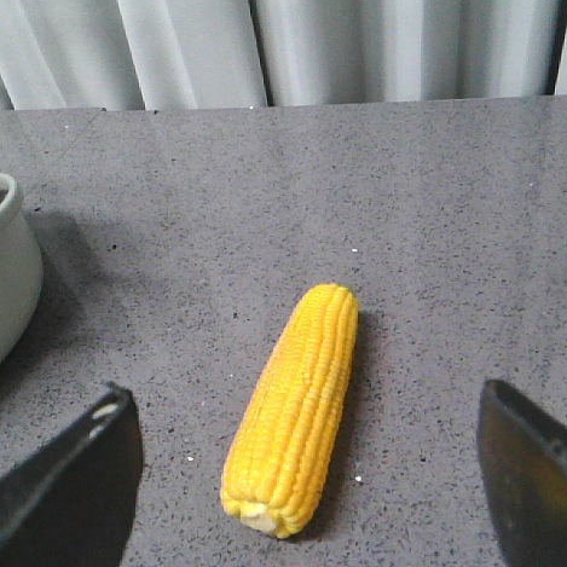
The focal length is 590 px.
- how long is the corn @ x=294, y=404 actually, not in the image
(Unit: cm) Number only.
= 15.3
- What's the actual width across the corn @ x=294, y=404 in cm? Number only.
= 4.9
